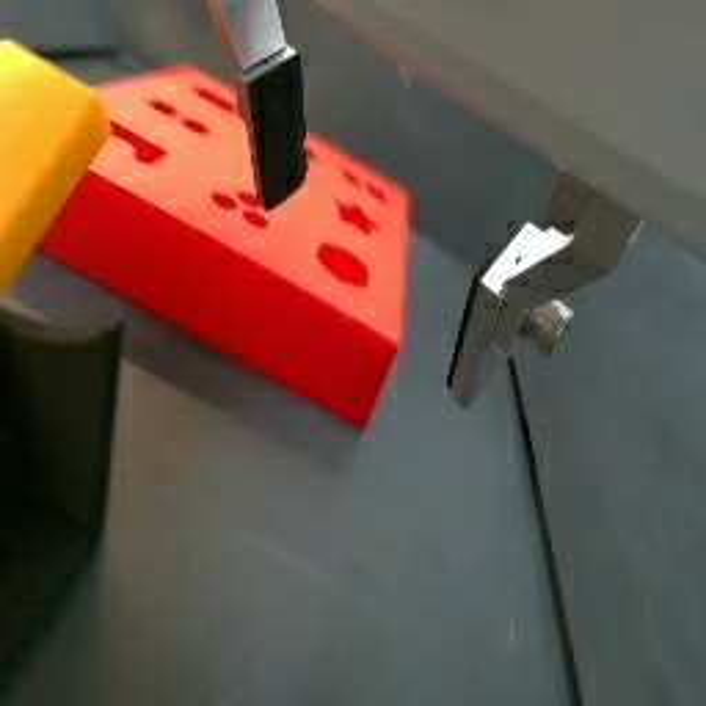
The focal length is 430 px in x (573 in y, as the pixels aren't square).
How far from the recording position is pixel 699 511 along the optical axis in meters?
0.221

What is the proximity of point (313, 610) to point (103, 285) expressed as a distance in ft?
0.593

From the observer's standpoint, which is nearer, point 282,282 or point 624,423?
point 282,282

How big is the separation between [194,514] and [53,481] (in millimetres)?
54

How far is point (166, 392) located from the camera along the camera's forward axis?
21.7 centimetres

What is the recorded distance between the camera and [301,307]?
0.767ft

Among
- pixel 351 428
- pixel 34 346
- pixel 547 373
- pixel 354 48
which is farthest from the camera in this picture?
pixel 354 48

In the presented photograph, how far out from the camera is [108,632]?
0.472 feet

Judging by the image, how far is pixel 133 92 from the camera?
308 millimetres

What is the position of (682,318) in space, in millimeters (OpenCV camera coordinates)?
(254, -19, 320)

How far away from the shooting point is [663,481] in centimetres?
24.1

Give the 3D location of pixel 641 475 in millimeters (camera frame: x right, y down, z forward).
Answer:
(174, 54, 250)

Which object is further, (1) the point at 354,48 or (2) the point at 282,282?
(1) the point at 354,48

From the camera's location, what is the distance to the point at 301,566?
0.614ft

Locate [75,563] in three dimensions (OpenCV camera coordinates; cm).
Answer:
(-9.4, 5.6, 14.9)

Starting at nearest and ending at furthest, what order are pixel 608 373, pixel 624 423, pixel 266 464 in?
1. pixel 266 464
2. pixel 624 423
3. pixel 608 373

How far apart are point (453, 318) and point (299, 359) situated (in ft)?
0.694

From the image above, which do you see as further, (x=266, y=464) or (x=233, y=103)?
(x=233, y=103)

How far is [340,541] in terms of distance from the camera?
0.203 metres

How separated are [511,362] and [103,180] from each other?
341mm

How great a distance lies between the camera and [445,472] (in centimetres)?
26.5

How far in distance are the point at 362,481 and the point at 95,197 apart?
0.598ft

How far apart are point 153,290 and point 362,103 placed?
33.8 centimetres
